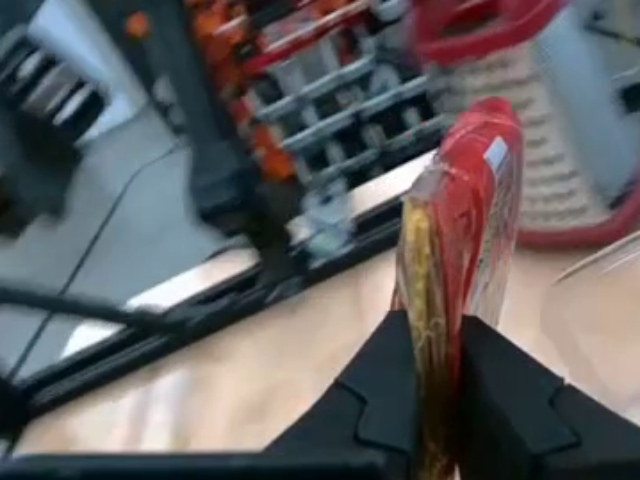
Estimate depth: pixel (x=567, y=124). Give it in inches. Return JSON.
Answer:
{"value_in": 16}
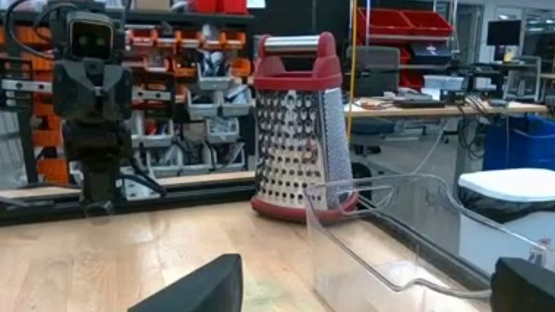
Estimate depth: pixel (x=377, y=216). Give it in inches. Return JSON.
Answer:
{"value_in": 27}
